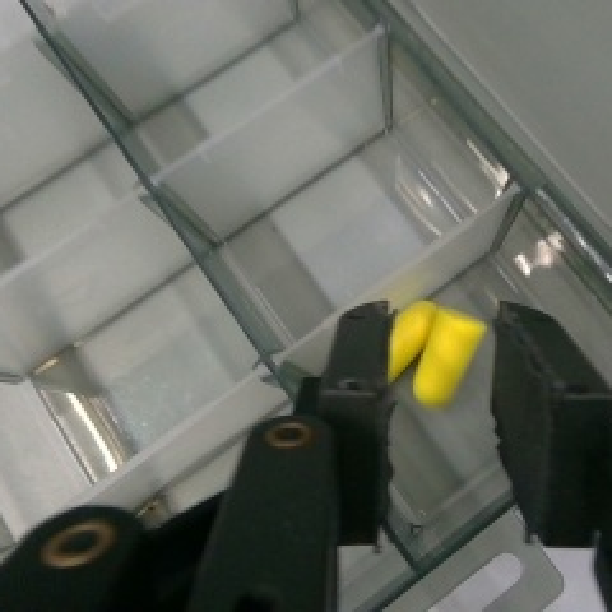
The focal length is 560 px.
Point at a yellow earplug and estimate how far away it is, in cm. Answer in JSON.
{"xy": [457, 332], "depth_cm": 12.1}
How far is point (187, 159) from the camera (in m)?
0.12
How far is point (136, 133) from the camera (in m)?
0.17
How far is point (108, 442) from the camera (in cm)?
14.7
